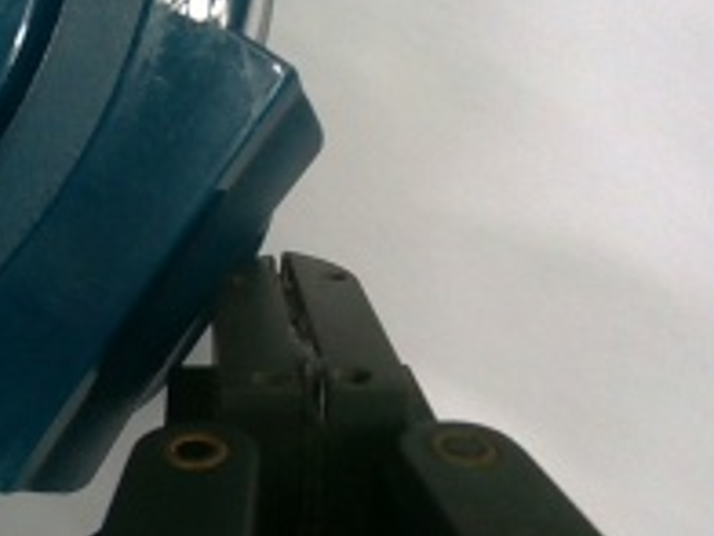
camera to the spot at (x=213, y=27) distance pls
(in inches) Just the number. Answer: 3.0
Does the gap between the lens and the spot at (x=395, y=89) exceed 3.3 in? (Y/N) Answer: Y
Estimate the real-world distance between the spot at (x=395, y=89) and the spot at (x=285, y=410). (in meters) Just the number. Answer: 0.091
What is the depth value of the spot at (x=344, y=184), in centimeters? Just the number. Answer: 14.9
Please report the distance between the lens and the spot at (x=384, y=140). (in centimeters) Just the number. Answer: 15.0
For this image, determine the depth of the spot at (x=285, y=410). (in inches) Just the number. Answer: 2.9
